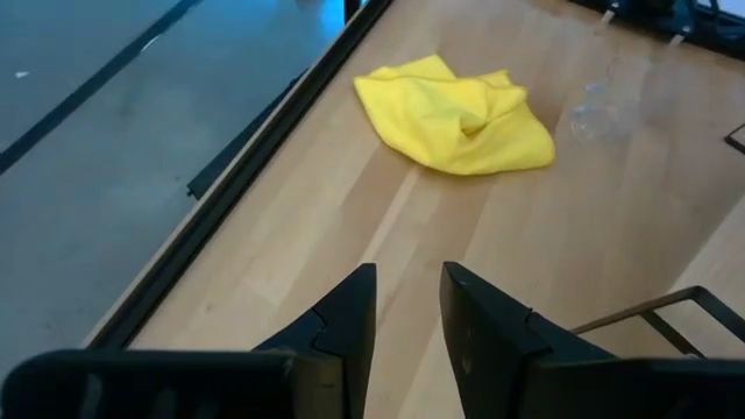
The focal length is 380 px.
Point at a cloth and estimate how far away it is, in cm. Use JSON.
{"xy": [459, 122], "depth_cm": 40.0}
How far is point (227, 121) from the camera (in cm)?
151.3
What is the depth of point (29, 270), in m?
1.209
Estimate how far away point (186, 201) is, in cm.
134.9
